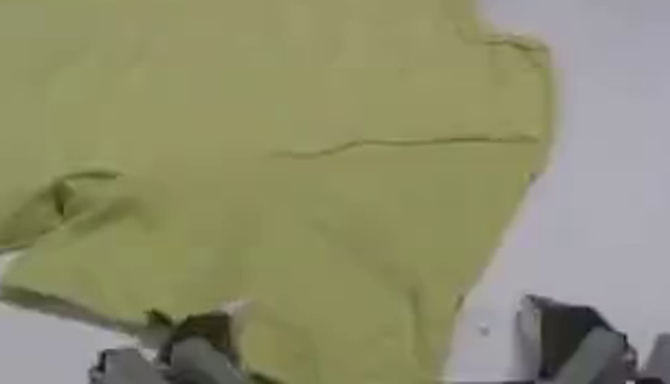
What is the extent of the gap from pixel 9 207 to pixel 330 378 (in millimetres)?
160

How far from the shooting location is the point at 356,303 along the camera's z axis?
23.4 cm

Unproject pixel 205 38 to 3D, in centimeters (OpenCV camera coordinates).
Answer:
(-8.2, -9.8, 46.4)

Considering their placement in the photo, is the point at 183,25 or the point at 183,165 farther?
the point at 183,25

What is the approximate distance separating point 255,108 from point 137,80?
86 millimetres

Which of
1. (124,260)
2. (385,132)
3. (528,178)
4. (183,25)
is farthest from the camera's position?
(183,25)

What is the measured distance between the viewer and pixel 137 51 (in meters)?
0.450

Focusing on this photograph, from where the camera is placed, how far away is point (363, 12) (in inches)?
19.37

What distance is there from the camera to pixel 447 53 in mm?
420

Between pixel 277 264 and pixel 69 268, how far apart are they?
0.242ft

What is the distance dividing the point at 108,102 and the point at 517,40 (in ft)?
0.772

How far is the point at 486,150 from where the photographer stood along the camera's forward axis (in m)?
0.318

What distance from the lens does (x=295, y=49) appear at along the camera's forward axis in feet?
1.432

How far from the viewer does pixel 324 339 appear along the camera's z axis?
0.730 feet

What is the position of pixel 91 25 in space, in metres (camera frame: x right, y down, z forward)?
(-0.164, -0.113, 0.496)

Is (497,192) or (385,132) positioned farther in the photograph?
(385,132)

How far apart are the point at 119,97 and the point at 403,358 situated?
0.796ft

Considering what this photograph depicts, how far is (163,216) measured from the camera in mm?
285

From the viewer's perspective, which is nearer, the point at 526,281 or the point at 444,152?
the point at 526,281

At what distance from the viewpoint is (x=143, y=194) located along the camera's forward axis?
297 mm

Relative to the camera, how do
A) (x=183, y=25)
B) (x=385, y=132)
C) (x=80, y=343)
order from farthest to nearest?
1. (x=183, y=25)
2. (x=385, y=132)
3. (x=80, y=343)

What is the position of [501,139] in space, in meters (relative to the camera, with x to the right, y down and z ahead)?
(0.075, -0.024, 0.325)

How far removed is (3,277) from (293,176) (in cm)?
11.5
